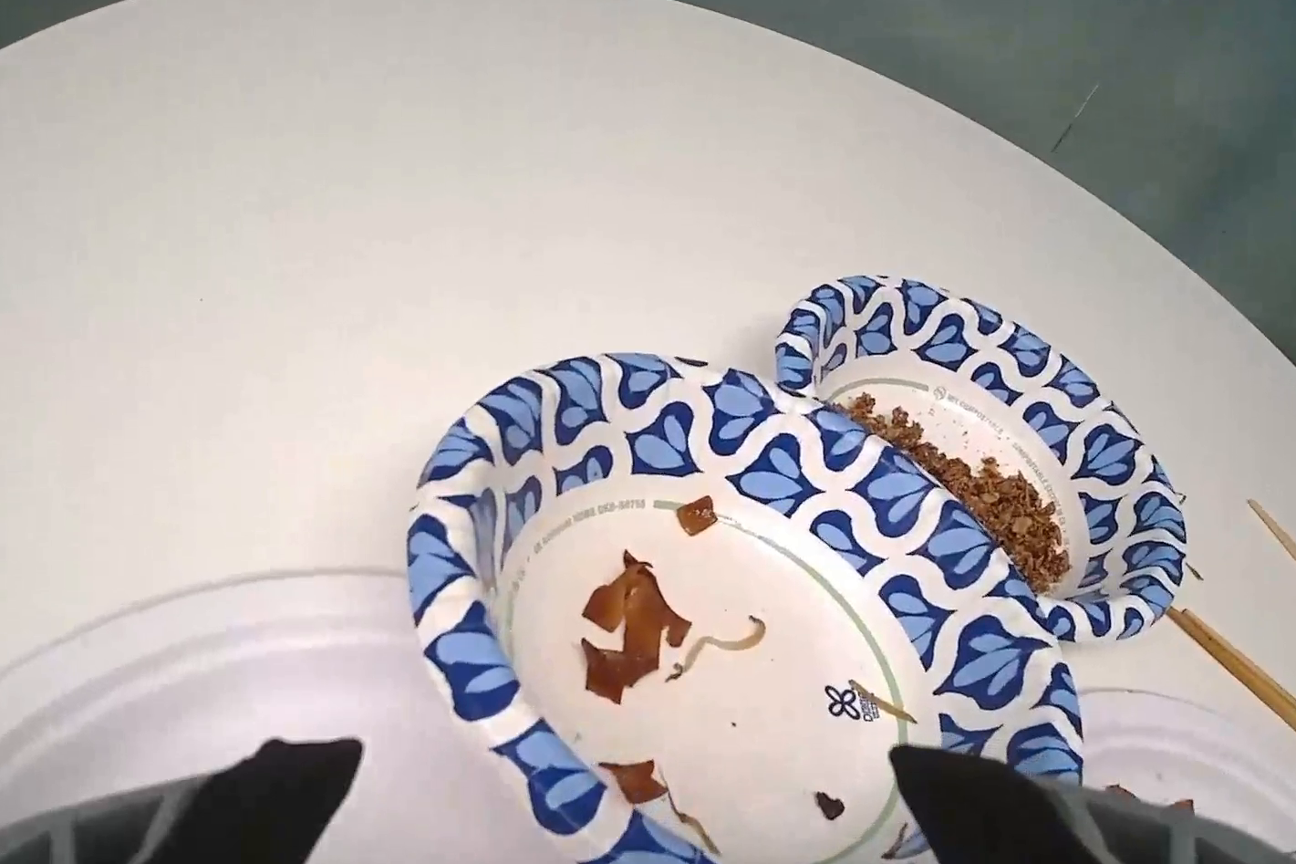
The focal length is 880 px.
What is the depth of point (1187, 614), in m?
0.360
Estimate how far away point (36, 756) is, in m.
0.201
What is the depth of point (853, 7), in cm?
74.7
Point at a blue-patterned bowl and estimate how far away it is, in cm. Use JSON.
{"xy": [930, 352], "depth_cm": 39.8}
